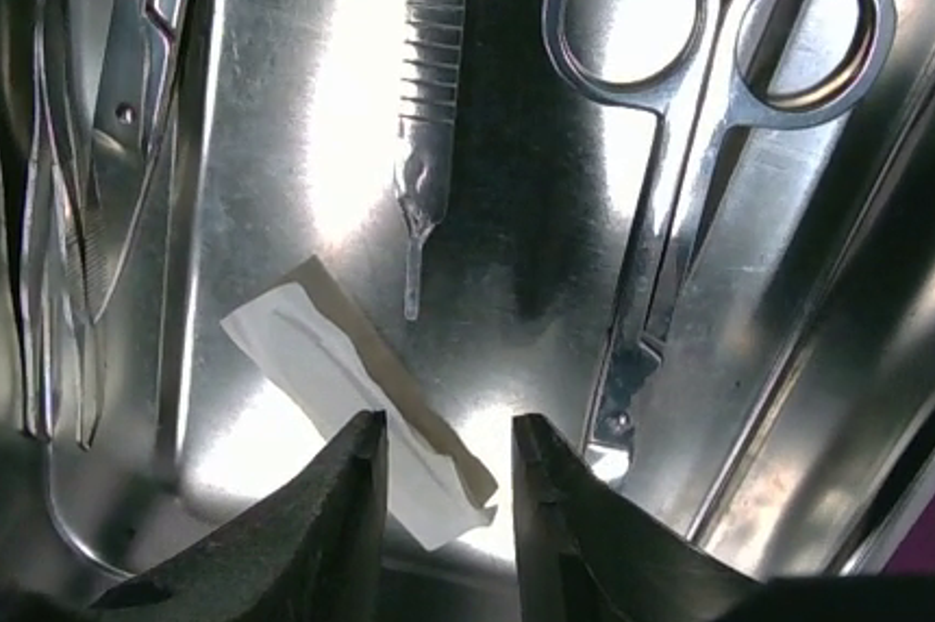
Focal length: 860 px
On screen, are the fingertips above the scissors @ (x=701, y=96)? No.
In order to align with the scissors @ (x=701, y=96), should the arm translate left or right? Right.
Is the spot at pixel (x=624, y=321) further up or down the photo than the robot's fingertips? Up.
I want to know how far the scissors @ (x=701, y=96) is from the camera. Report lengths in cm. 13.8 centimeters.
